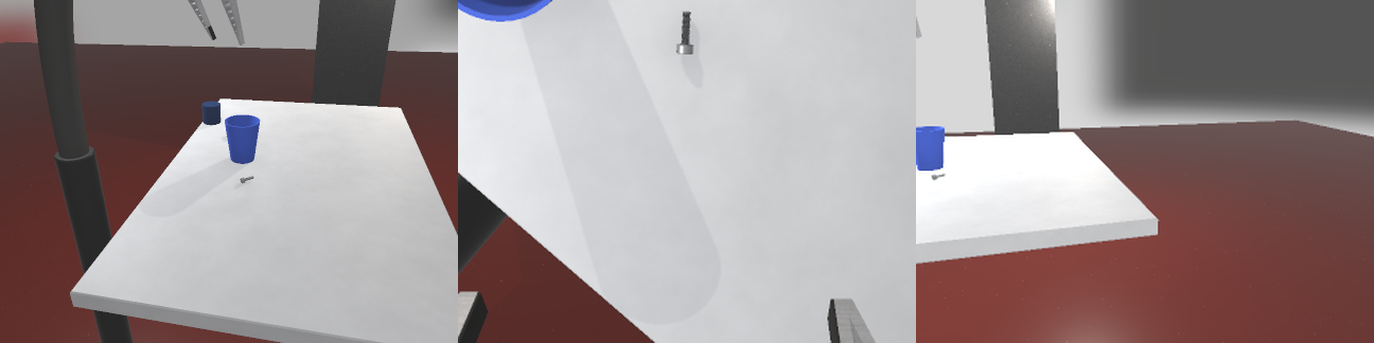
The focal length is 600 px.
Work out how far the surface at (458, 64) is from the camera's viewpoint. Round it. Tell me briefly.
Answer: 42 cm or so.
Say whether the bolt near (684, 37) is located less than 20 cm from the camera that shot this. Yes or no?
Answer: no
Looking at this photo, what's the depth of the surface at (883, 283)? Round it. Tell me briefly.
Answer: That's 46 cm.
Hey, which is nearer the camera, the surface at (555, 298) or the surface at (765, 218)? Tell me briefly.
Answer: The closer one is the surface at (765, 218).
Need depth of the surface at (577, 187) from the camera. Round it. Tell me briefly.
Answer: It's about 44 cm away.
